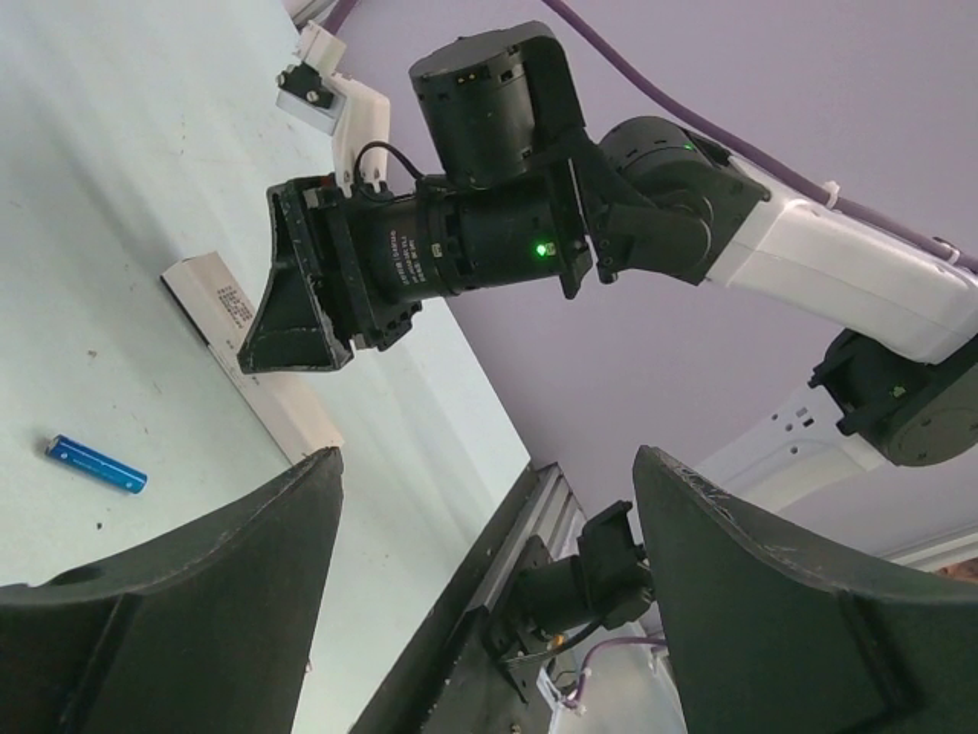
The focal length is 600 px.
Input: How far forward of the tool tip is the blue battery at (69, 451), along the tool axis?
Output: Roughly 6.1 cm.
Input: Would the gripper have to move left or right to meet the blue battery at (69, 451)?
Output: Left, as far as I can tell.
